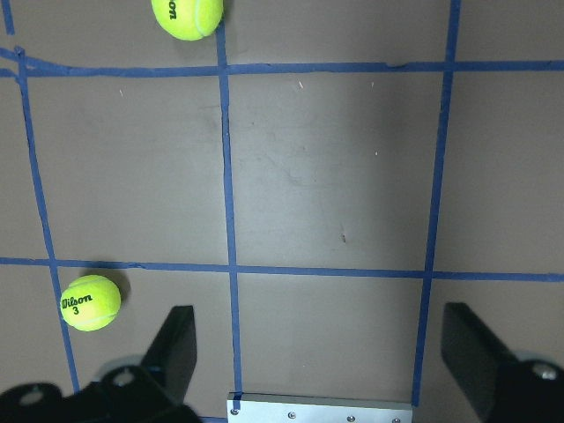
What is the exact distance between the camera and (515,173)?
1.471 ft

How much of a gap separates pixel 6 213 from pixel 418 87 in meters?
0.514

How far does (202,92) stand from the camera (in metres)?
0.451

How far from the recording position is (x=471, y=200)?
46.1 centimetres

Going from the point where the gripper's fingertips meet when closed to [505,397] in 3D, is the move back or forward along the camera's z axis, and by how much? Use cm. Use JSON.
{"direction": "back", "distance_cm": 7.8}

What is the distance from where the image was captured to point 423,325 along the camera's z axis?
1.681ft

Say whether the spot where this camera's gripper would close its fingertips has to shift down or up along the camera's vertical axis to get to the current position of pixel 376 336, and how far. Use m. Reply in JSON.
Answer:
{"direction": "down", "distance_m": 0.121}

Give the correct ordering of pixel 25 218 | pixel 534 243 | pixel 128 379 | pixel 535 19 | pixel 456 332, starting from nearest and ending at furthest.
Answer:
1. pixel 128 379
2. pixel 456 332
3. pixel 535 19
4. pixel 534 243
5. pixel 25 218

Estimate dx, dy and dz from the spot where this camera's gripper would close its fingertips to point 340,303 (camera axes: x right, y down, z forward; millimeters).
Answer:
(52, 78, 354)

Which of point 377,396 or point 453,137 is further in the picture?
point 377,396

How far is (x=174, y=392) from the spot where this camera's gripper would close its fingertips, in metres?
0.064

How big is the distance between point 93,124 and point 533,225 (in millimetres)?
512

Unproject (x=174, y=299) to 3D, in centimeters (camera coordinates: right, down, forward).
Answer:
(-14.7, 11.5, 53.2)

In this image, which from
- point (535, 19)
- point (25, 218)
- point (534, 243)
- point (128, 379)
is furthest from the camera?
point (25, 218)

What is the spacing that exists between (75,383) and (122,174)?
32.6 centimetres

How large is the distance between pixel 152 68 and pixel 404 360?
1.525 feet

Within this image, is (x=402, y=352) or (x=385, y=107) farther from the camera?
(x=402, y=352)

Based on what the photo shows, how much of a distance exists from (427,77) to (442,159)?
0.088m

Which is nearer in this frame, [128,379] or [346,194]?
[128,379]

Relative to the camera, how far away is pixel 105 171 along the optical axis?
48.7 centimetres

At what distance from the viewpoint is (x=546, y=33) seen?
0.405 m

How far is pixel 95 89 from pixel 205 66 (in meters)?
0.129

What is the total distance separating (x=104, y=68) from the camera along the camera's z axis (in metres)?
0.452

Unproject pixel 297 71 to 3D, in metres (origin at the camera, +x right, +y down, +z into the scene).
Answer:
(0.009, -0.146, 0.436)

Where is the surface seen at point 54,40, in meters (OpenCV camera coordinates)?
(-0.256, -0.185, 0.447)

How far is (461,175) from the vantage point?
454 millimetres

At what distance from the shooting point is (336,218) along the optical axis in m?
0.481
